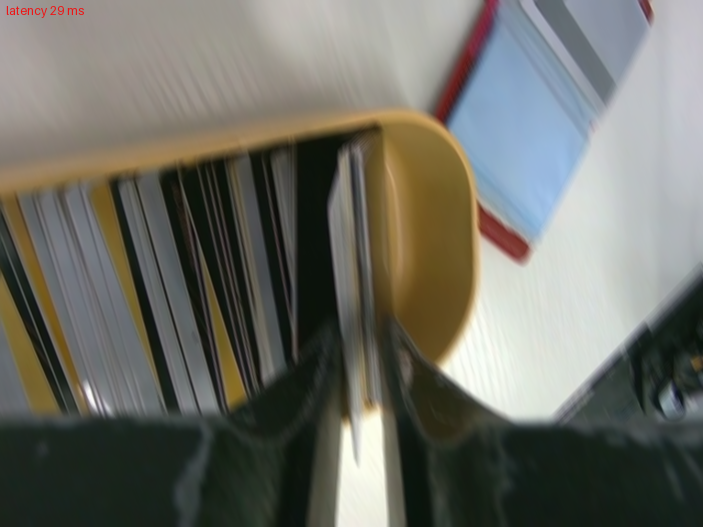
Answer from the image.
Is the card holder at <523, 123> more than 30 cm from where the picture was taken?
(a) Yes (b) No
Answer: (b)
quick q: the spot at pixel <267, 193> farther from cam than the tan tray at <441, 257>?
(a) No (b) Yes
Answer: (a)
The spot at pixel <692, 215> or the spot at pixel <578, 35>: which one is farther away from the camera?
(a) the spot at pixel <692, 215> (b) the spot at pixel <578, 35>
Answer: (a)
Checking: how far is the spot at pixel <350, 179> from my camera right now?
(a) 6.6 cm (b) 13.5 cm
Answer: (b)
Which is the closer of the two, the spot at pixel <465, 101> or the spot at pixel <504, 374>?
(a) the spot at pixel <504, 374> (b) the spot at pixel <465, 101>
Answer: (b)
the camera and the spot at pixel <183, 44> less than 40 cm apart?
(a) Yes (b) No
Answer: (a)
